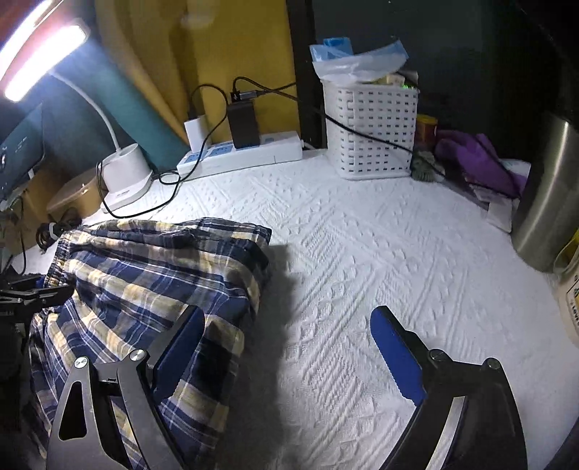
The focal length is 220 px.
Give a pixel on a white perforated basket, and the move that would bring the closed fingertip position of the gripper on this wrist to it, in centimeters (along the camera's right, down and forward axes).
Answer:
(368,130), offset (8.3, -15.9, 7.0)

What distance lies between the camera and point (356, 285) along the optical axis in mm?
153

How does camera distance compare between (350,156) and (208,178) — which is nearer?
(350,156)

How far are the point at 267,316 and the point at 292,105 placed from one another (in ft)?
0.953

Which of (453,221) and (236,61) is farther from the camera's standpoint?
(236,61)

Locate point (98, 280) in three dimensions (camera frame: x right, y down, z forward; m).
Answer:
(-0.145, 0.025, 0.123)

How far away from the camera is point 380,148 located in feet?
0.706

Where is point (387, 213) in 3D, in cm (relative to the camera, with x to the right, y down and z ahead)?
(9.5, -3.3, 20.0)

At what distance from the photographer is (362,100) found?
176 mm

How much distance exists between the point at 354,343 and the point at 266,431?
7.6 centimetres

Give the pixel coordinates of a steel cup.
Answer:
[550,202]

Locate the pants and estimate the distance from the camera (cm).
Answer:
(156, 289), 12.5 cm

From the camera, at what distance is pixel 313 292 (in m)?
0.154

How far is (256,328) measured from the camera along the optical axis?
0.140 meters

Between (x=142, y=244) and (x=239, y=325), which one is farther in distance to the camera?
(x=142, y=244)

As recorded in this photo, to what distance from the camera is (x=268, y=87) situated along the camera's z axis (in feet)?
0.816

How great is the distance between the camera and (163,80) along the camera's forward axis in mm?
214

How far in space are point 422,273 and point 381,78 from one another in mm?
185

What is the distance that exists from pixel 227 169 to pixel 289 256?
0.188 m

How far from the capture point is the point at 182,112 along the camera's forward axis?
10.80 inches
